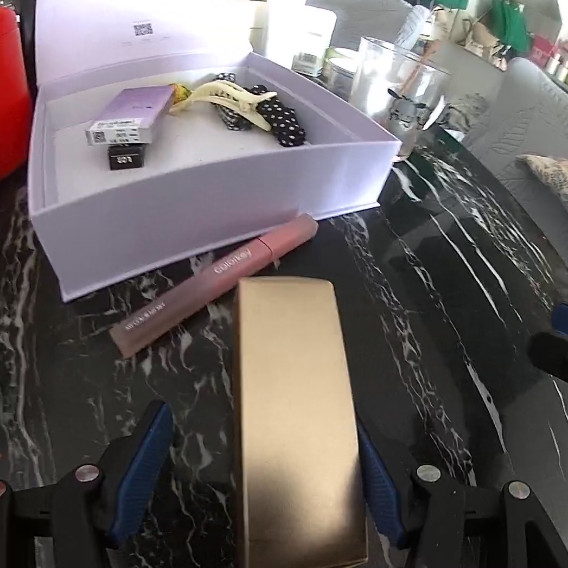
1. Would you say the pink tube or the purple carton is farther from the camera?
the purple carton
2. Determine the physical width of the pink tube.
1.7 cm
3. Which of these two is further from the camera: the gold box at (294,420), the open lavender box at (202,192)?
the open lavender box
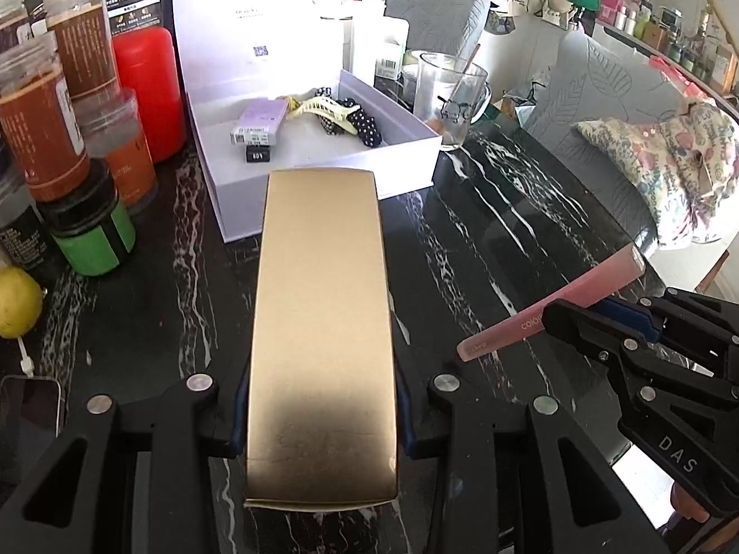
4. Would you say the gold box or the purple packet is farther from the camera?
the purple packet
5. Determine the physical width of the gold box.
3.4 cm
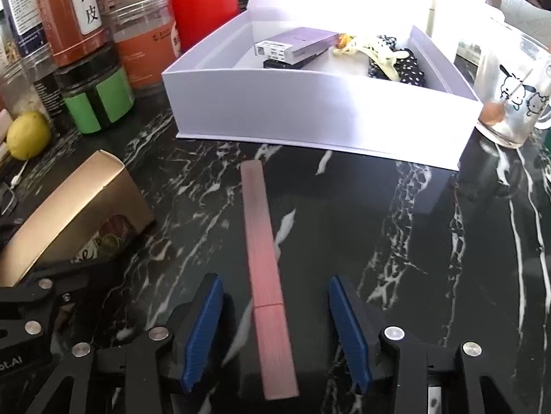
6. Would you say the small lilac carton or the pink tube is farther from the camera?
the small lilac carton
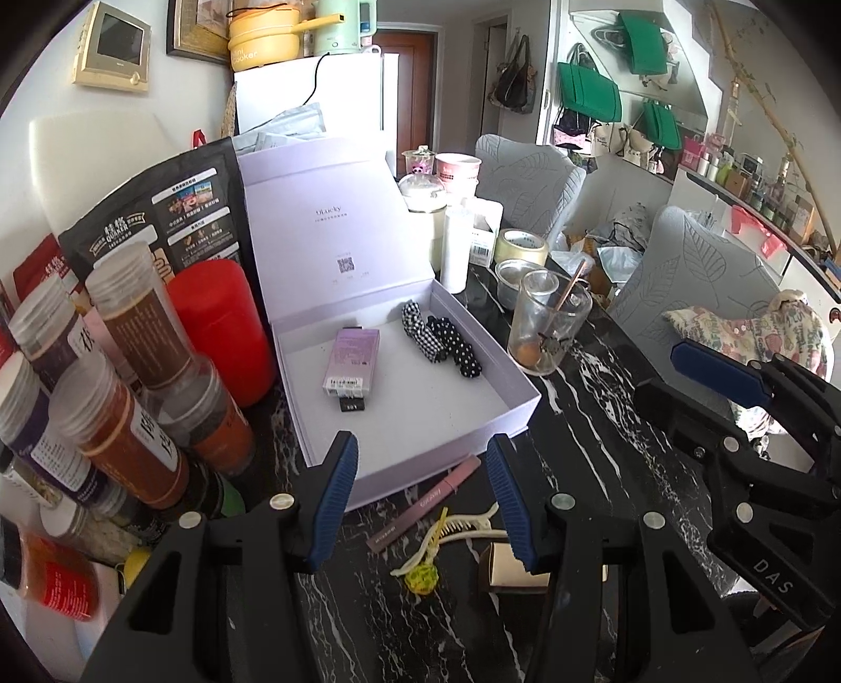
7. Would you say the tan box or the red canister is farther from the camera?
the red canister
